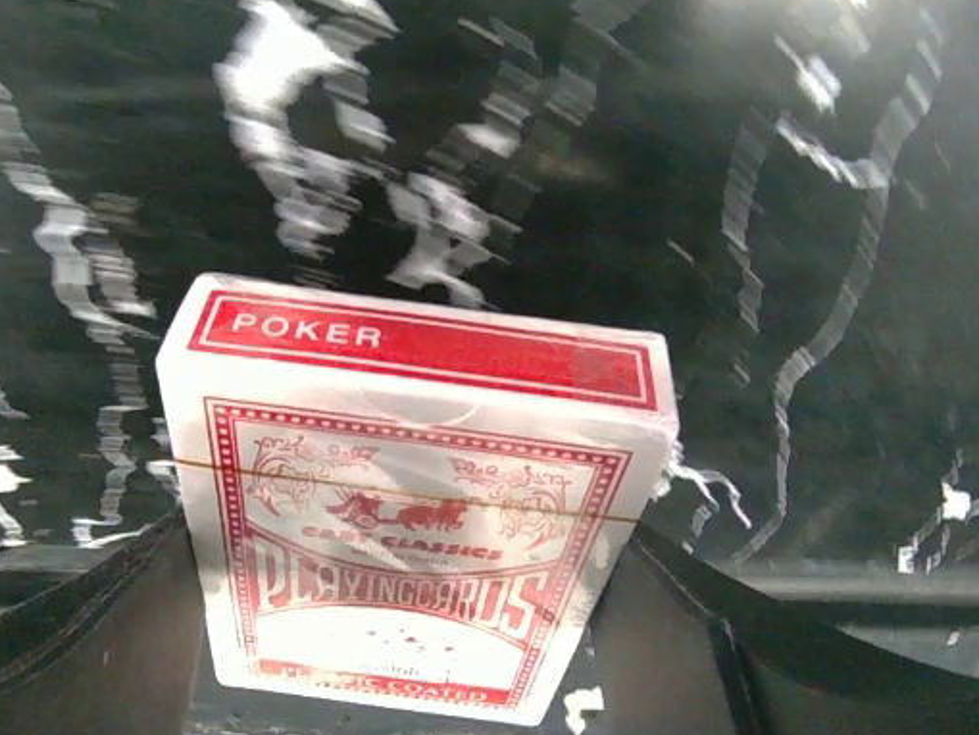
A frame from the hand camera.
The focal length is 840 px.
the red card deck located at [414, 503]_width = 6.4 cm
